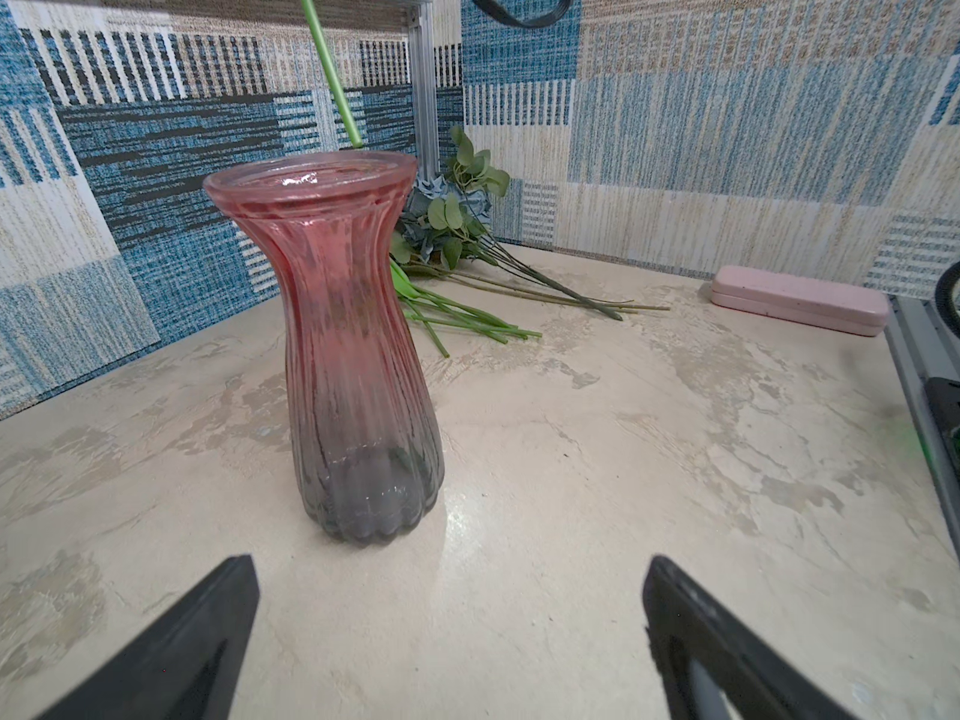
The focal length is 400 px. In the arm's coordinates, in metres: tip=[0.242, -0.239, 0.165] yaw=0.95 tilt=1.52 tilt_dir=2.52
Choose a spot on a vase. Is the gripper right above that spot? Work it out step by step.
Vase: at (355, 350)
Spot straight below the gripper: below the image
Error right in the image ≈ -0.046 m
Error up in the image ≈ 0.129 m
Image right, in the arm's axes = (cos(yaw), sin(yaw)) = (cos(0.95), sin(0.95)) = (0.582, 0.813)
Image up, in the arm's axes = (-sin(yaw), cos(yaw)) = (-0.813, 0.582)
Move = error right × image right + error up × image up = -0.046 × (0.582, 0.813) + 0.129 × (-0.813, 0.582) = (-0.132, 0.038) m
Target = tip + move = (0.242, -0.239) + (-0.132, 0.038) = (0.110, -0.201) m
Distance to move = √((-0.132)² + 0.038²) = 0.137 m
Lined up (within 0.02 m)? 0.137 ≥ 0.02, so no
